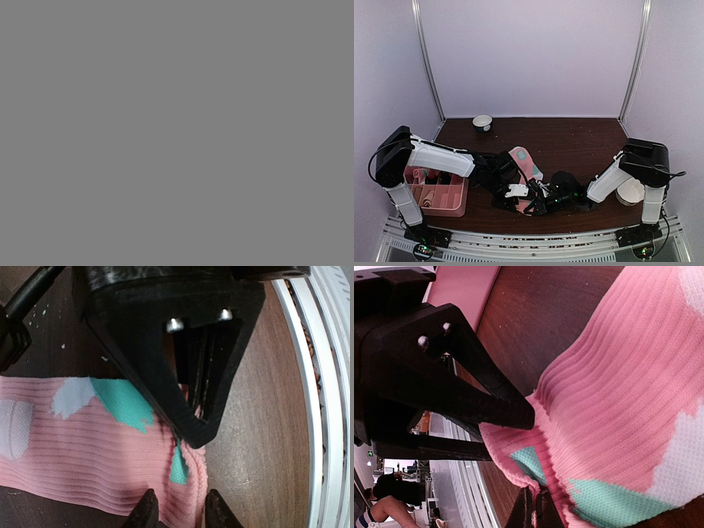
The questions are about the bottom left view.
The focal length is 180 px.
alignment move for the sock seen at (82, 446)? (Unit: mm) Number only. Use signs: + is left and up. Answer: [+61, +21]
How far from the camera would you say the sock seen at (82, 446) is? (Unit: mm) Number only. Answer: 100
